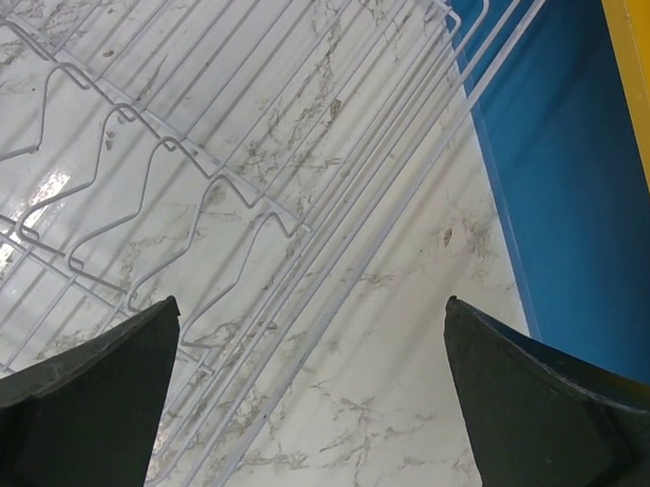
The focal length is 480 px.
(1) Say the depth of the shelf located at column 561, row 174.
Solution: 37.8 cm
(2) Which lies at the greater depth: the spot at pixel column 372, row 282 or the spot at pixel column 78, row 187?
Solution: The spot at pixel column 372, row 282
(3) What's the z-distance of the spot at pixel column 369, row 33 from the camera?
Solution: 35.2 cm
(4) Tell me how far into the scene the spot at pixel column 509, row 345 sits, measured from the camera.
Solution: 10.5 cm
